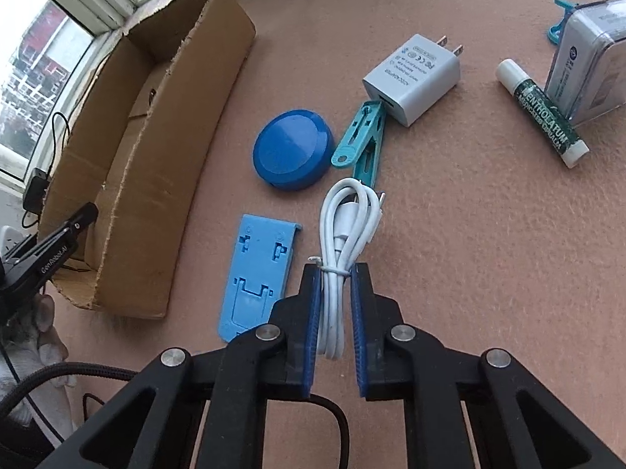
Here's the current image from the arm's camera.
* **width across the blue round lid seen at 293,149:** 5 centimeters
* **deeper object, the teal clip seen at 359,146 vs the blue round lid seen at 293,149:** the blue round lid
* **camera depth of the white charger seen at 418,74:** 15 centimeters
